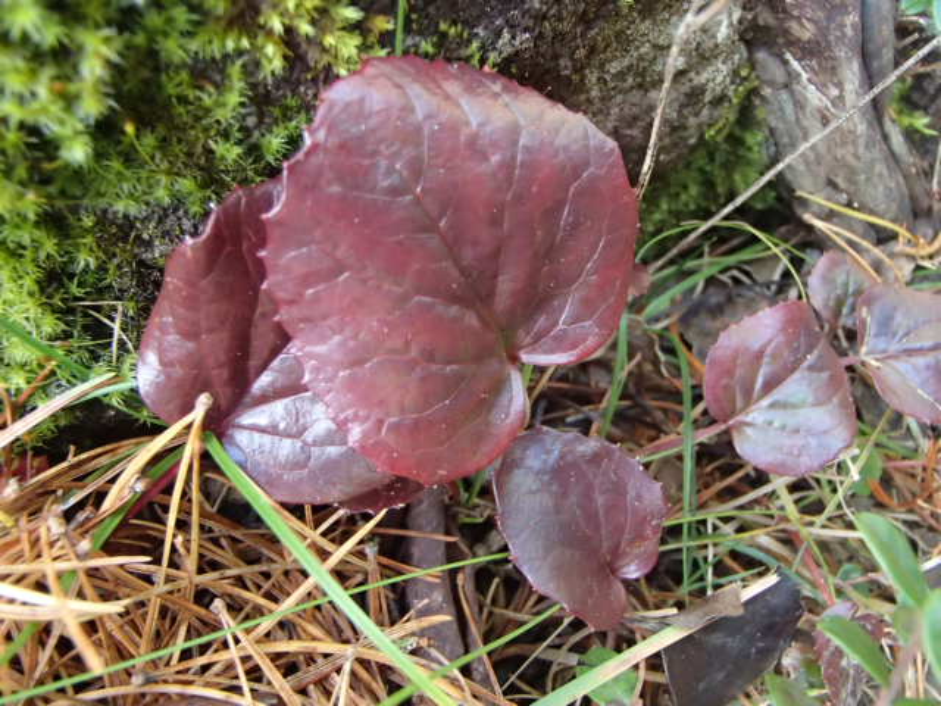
Looking through the camera, the large red leaf near [444, 258] is about 6 inches away.
The distance from the camera to the spot at [865, 209] comes out to 8 inches.
From the camera's viewpoint, the closer of the spot at [208, 43] and the spot at [869, 16] is the spot at [208, 43].
The camera depth at the spot at [38, 440] is 6 inches.
Between the large red leaf near [444, 258] and the spot at [865, 209], the distance is 4 inches.
